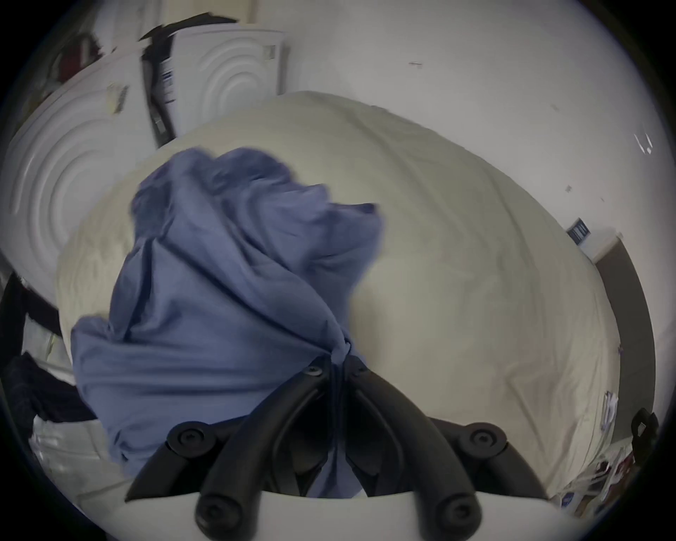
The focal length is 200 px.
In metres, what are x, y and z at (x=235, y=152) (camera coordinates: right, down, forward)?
(-0.151, -0.174, 0.235)

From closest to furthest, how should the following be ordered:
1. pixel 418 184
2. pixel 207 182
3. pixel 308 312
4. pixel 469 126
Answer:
1. pixel 308 312
2. pixel 207 182
3. pixel 418 184
4. pixel 469 126

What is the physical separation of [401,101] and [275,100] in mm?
537

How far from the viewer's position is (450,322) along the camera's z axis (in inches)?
7.34

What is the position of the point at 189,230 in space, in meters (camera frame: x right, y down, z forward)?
(-0.154, -0.042, 0.168)

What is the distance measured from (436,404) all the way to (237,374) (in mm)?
173

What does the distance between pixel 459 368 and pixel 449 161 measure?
49.6 cm

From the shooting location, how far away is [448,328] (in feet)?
0.599

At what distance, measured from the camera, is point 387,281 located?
0.656 ft

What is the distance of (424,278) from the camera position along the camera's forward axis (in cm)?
21.0

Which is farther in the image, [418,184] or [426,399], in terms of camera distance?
[418,184]

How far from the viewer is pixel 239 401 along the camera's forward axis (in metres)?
0.119

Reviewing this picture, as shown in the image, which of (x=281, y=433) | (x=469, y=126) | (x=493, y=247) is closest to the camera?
(x=281, y=433)

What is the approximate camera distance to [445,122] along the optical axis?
25.28 inches

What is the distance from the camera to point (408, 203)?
0.274 m

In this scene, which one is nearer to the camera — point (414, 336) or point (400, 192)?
point (414, 336)

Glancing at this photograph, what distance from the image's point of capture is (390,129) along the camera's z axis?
0.460m

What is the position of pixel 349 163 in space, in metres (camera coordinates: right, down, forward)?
(0.019, -0.183, 0.308)

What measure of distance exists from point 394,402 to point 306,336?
9.2cm

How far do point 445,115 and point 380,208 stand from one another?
2.650 ft

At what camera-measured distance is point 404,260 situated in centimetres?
21.7

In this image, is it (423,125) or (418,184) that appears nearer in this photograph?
(418,184)

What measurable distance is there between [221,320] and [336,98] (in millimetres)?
903
